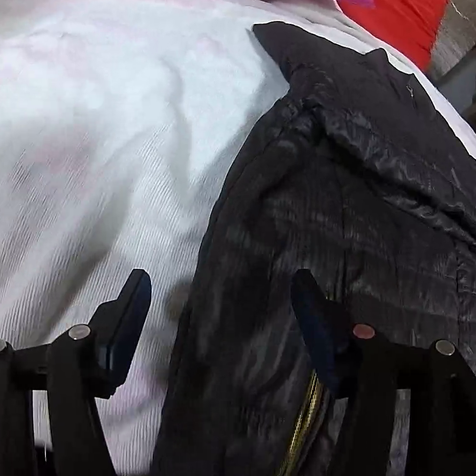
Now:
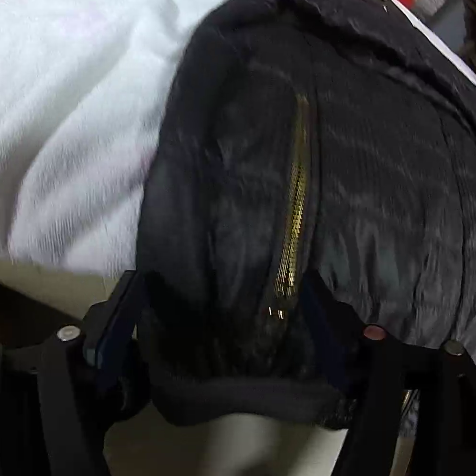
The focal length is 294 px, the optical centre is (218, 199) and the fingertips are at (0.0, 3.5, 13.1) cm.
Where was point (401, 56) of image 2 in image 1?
[435, 199]
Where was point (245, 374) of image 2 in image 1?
out of view
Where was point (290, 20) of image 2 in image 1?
[324, 152]
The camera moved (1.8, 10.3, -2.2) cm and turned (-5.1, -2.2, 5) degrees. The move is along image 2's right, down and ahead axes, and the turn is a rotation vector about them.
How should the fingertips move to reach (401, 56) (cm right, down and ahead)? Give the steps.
In image 1: (435, 199)
Lens distortion: too large to triangulate
Estimated depth ≈ 21.9 cm
Right of the camera ≈ 17.7 cm
Down from the camera ≈ -13.8 cm
Offset = (right, down, depth) - fingertips = (17.7, -13.8, 21.9) - (0.0, 3.5, 13.1) = (17.7, -17.3, 8.8) cm
Between the fingers? no
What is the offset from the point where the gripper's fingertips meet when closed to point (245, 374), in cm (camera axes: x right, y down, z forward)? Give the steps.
In image 1: out of view, so can't triangulate
Estimated depth ≈ 13.2 cm
Right of the camera ≈ 1.4 cm
Down from the camera ≈ 9.1 cm
Offset = (right, down, depth) - fingertips = (1.4, 9.1, 13.2) - (0.0, 3.5, 13.1) = (1.4, 5.6, 0.1) cm
Between the fingers? no
